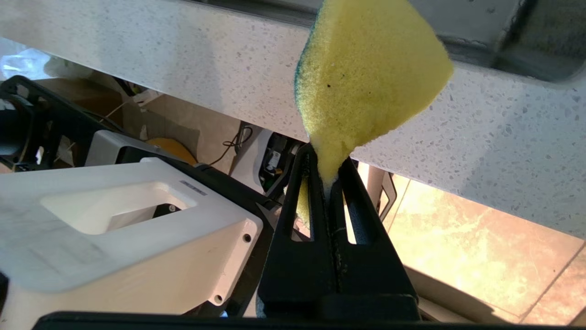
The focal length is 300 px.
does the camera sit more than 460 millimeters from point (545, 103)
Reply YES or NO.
NO
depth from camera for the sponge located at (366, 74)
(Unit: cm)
9.6 centimeters
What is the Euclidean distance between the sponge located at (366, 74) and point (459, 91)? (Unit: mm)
177 millimeters
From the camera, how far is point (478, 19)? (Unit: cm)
39.3 centimeters
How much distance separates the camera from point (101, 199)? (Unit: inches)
12.0 inches
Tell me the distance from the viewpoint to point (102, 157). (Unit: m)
0.445 meters
